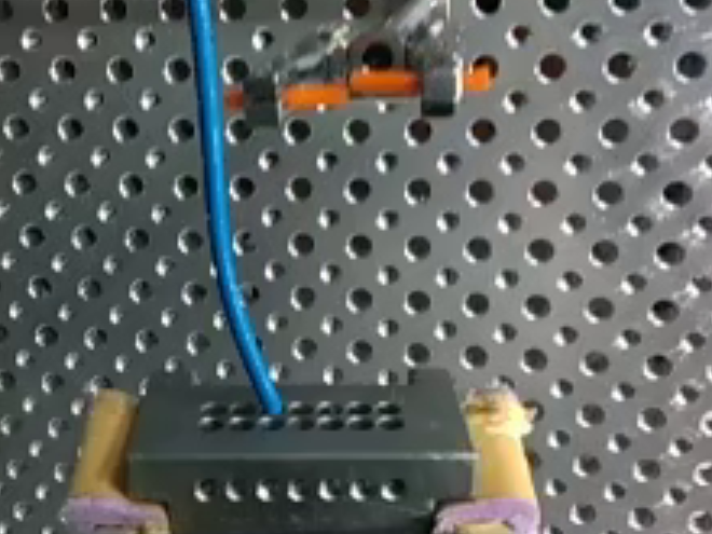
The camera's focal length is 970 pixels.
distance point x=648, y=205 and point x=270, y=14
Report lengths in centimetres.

13.3 cm

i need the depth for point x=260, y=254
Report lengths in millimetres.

338 mm

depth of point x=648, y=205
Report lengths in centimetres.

31.6 cm

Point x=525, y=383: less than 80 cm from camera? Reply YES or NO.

YES

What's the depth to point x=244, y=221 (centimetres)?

33.5 cm

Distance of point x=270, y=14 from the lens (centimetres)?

29.6 cm

